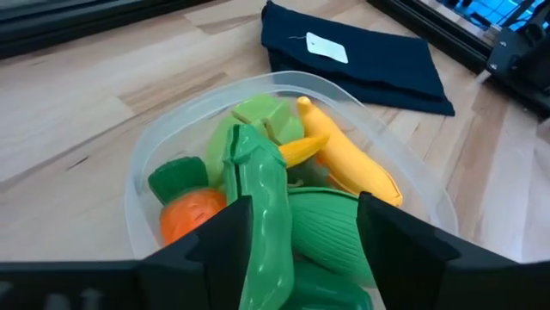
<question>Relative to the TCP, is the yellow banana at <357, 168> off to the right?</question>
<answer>Yes</answer>
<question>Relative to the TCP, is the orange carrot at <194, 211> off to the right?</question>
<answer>No</answer>
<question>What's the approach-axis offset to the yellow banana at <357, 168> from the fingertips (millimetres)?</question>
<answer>78 millimetres</answer>
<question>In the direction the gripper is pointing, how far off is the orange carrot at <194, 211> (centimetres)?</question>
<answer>2.2 centimetres</answer>
